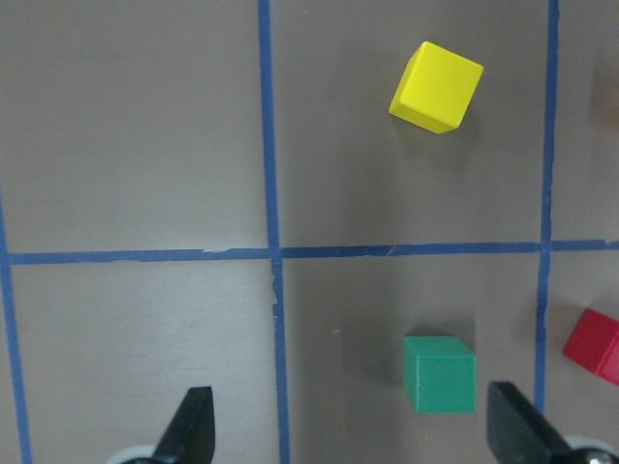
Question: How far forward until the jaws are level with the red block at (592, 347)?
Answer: 8.6 inches.

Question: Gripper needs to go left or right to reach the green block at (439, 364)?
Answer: Right.

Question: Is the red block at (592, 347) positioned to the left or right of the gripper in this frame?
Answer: Right.

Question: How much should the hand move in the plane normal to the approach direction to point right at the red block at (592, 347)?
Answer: Right by 8.9 inches, then down by 2.6 inches.

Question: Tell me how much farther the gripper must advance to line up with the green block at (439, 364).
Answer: 7.6 inches.

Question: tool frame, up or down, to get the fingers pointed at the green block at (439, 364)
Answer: Down.

